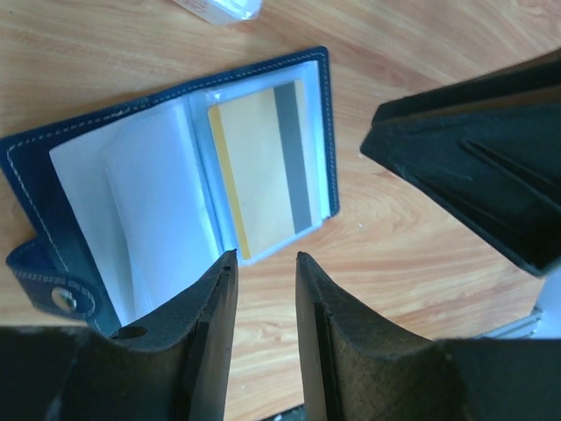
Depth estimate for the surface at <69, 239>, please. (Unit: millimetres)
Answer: Along the camera's viewing axis, the surface at <69, 239> is 147 millimetres out.
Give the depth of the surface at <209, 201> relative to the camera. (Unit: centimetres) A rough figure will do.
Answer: The depth of the surface at <209, 201> is 18 centimetres.
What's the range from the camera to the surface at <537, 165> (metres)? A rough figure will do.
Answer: From where the picture was taken, the surface at <537, 165> is about 0.13 metres away.
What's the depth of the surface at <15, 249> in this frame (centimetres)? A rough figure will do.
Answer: From where the picture was taken, the surface at <15, 249> is about 15 centimetres away.
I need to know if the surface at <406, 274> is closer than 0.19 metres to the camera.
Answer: No
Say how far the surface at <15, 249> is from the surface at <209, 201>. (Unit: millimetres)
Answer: The distance from the surface at <15, 249> to the surface at <209, 201> is 82 millimetres.
